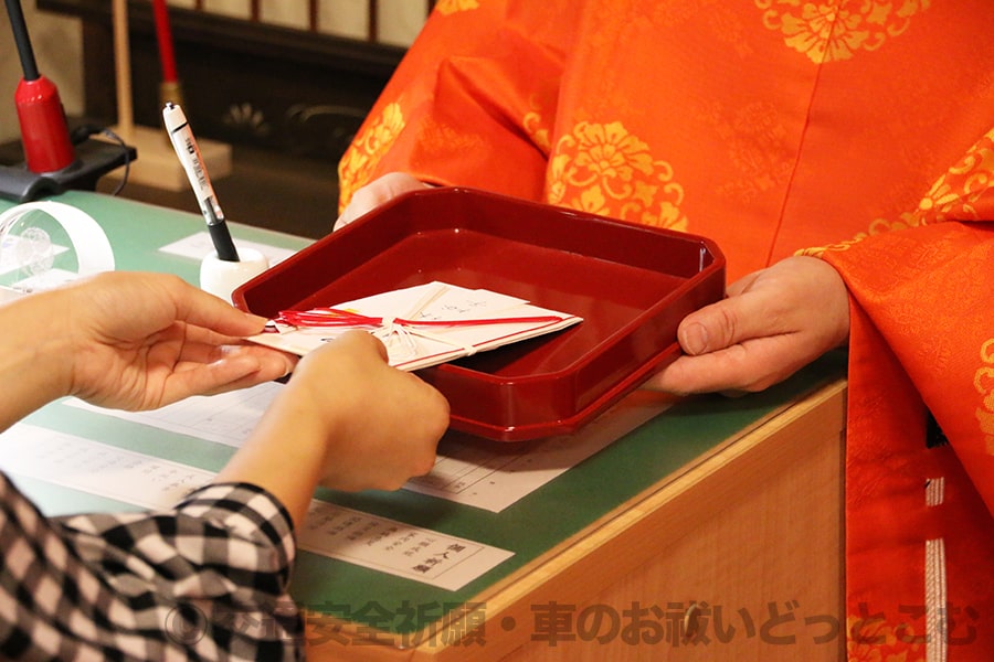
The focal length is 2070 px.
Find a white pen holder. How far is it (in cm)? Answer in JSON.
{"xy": [231, 271], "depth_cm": 126.0}
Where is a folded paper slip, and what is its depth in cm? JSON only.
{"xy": [419, 324], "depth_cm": 112.8}
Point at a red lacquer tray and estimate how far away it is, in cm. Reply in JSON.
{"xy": [530, 270], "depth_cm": 125.8}
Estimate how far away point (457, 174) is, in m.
1.439
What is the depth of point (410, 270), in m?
1.258
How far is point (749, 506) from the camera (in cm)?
118.7
